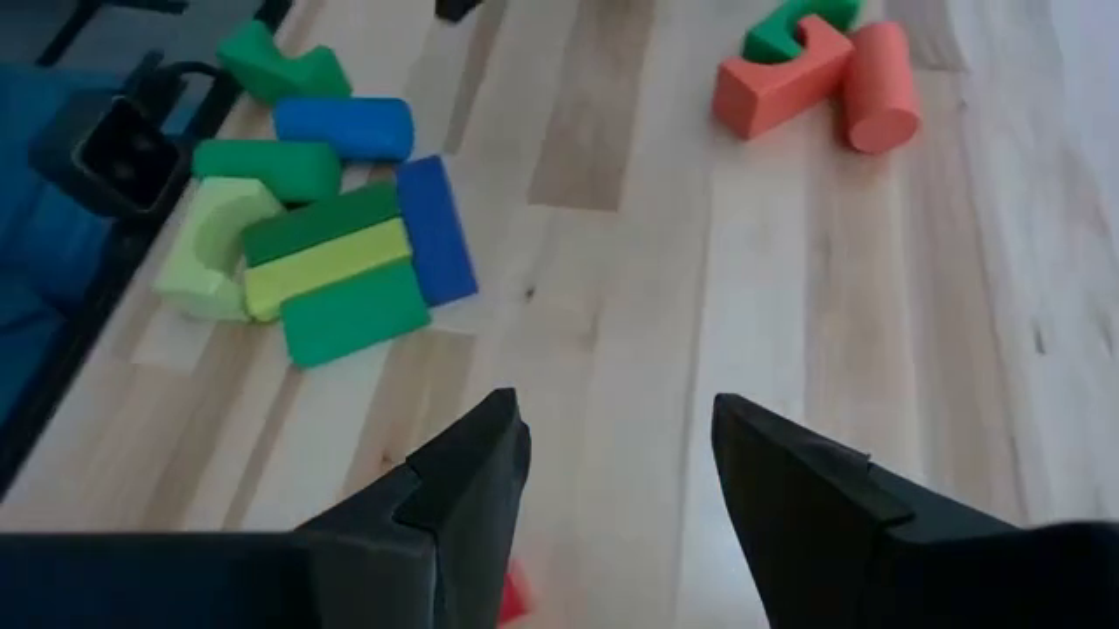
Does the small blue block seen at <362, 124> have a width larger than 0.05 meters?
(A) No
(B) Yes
A
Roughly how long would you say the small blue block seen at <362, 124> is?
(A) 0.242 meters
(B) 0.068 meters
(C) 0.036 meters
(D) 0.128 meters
B
